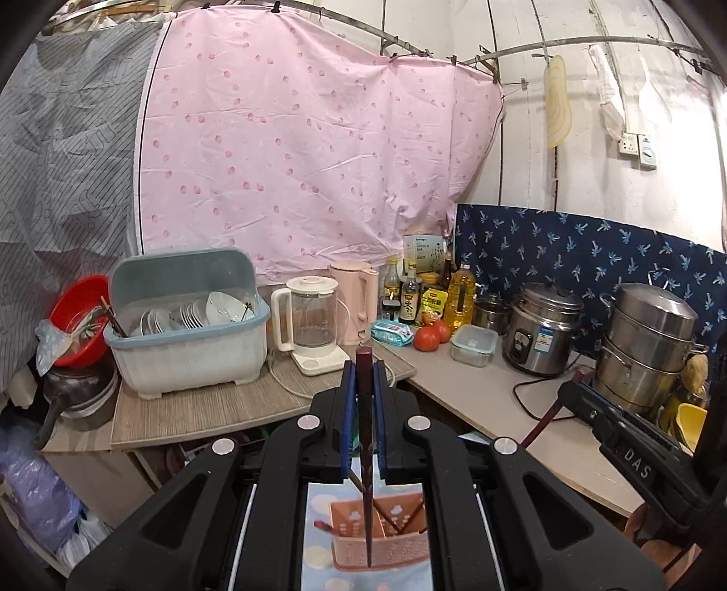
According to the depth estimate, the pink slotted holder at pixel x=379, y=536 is two hundred sixty-eight millimetres from the camera.
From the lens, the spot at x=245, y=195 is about seven hundred thirty-one millimetres away.
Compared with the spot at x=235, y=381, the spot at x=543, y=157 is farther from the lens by three hundred six millimetres.
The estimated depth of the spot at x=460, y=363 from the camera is eight hundred fifty-two millimetres.
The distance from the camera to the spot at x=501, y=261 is one thousand one hundred twenty-four millimetres.
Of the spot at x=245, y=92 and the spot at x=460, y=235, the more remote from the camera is the spot at x=460, y=235.
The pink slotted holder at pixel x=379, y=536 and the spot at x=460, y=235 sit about one thousand two hundred sixty-six millimetres from each other.
